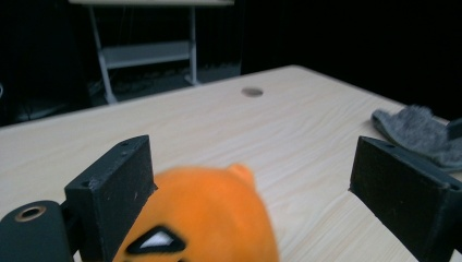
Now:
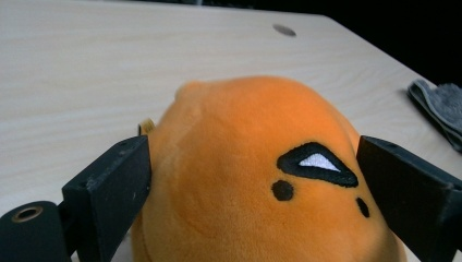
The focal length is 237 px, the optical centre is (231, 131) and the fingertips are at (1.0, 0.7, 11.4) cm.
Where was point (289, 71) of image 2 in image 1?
[254, 131]
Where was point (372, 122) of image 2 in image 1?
[334, 162]
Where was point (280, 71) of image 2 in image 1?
[245, 133]
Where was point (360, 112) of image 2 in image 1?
[322, 155]
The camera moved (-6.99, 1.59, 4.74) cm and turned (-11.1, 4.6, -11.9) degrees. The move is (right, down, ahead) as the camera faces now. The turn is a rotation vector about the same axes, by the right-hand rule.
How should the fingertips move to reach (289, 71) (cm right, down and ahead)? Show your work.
In image 1: (254, 131)
Lens distortion: small
With the camera's turn undone = (254, 131) rotated by (11.1, -4.6, 11.9) degrees = (240, 88)
Shift in x = 240 − 289 = -49 px
Pixels from centre = 240 − 231 = 9 px
Depth = (focal length × move right − pixels from centre × move ahead) / shift = (237 × (-6.99) − 9 × 4.74) / (-49) = (-1656.63 − 42.66) / (-49) = -1699.29 / (-49) = 34.7 cm
Right of the camera = (x − centre x) × depth / focal length = (289 − 231) × 34.7 / 237 = 8.5 cm
Down from the camera = (y − centre y) × depth / focal length = (71 − 131) × 34.7 / 237 = -8.8 cm
Offset = (right, down, depth) − fingertips = (8.5, -8.8, 34.7) − (1.0, 0.7, 11.4) = (7.5, -9.5, 23.3) cm
Is that point where the fingertips would close? no
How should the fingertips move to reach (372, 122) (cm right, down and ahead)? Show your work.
In image 1: (334, 162)
Lens distortion: small
With the camera's turn undone = (334, 162) rotated by (11.1, -4.6, 11.9) degrees = (307, 134)
Shift in x = 307 − 372 = -65 px
Pixels from centre = 307 − 231 = 76 px
Depth = (focal length × move right − pixels from centre × move ahead) / shift = (237 × (-6.99) − 76 × 4.74) / (-65) = (-1656.63 − 360.24) / (-65) = -2016.87 / (-65) = 31.0 cm
Right of the camera = (x − centre x) × depth / focal length = (372 − 231) × 31.0 / 237 = 18.4 cm
Down from the camera = (y − centre y) × depth / focal length = (122 − 131) × 31.0 / 237 = -1.2 cm
Offset = (right, down, depth) − fingertips = (18.4, -1.2, 31.0) − (1.0, 0.7, 11.4) = (17.4, -1.9, 19.6) cm
Is that point where the fingertips would close? no
